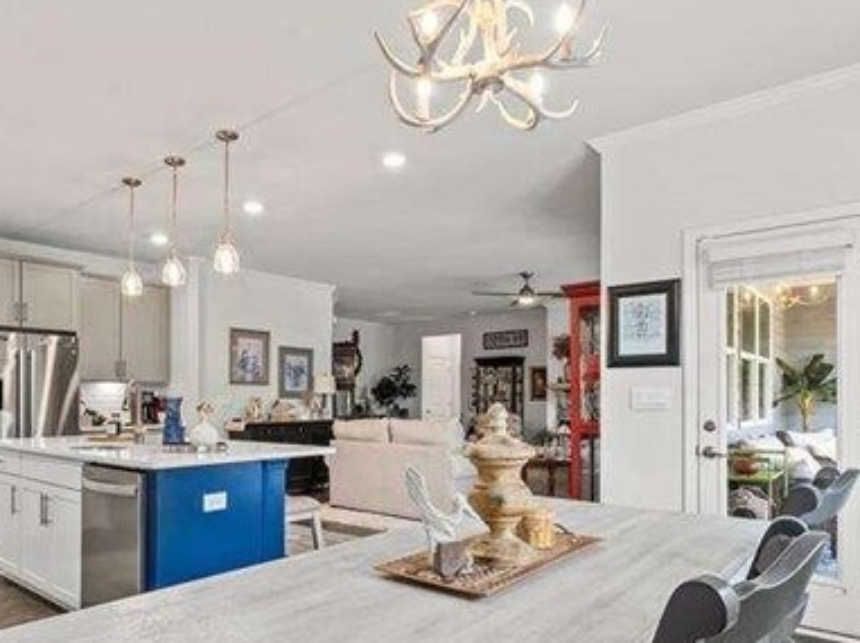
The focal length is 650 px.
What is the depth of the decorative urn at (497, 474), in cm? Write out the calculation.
Edges: (497, 402), (503, 566)
Real span: about 37.2 cm
Apparent span = sqrt((503 - 497)^2 + (566 - 402)^2) = 164 px
Depth = focal length * real span / apparent span = 650 * 37.2 / 164 = 147.4 cm
